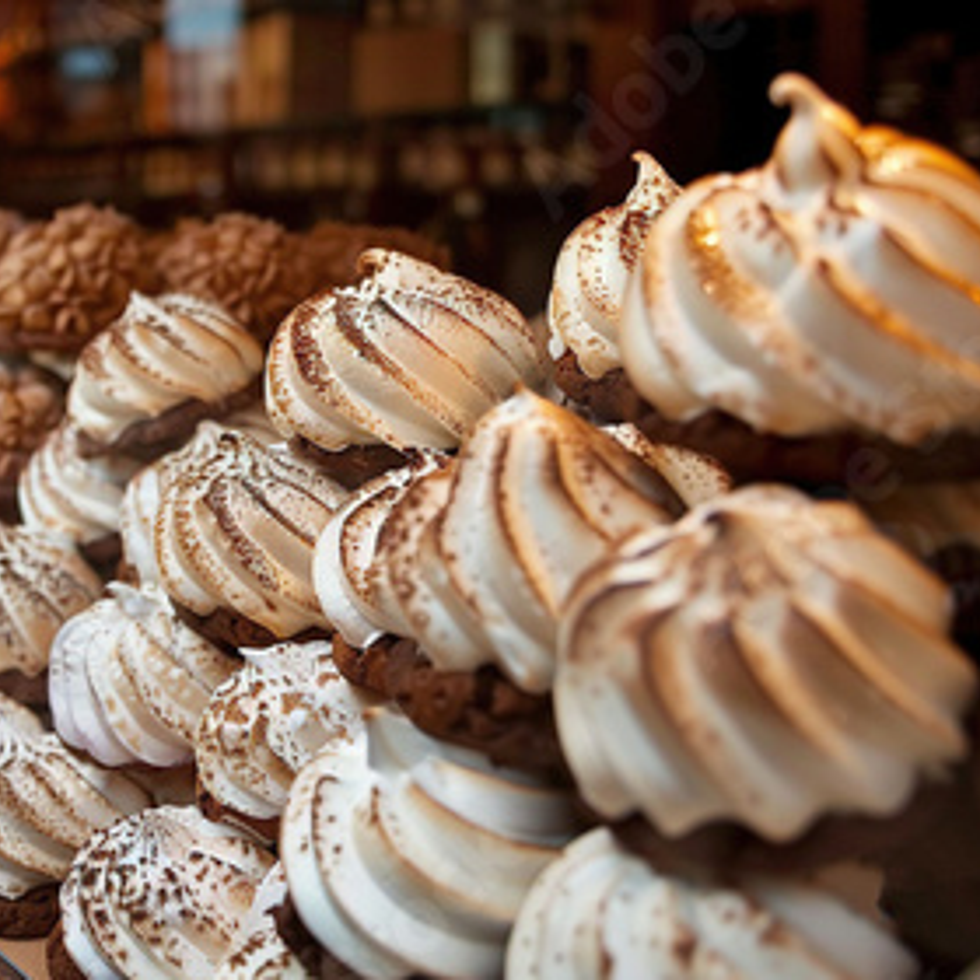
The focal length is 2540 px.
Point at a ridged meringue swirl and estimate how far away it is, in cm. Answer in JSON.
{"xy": [761, 670], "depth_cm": 48.6}
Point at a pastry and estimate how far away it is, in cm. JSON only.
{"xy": [397, 365], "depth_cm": 67.2}
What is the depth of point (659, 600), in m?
0.498
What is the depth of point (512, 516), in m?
0.552
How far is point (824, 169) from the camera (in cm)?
51.2
